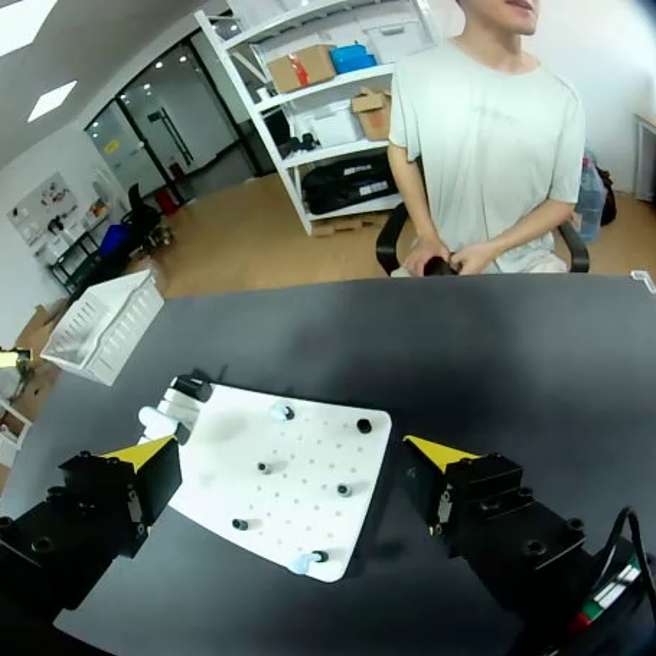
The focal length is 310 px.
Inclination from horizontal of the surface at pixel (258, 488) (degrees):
0 degrees
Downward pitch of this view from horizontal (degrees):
44 degrees
